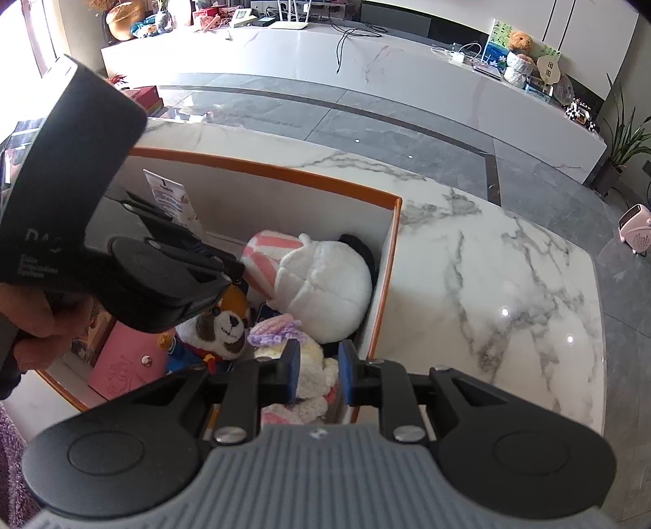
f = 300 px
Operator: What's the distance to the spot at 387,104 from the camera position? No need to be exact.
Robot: Somewhere near 133 cm.
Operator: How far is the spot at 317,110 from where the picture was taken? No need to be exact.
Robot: It's 126 cm away.
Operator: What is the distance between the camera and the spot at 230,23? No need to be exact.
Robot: The camera is 127 cm from the spot at 230,23.
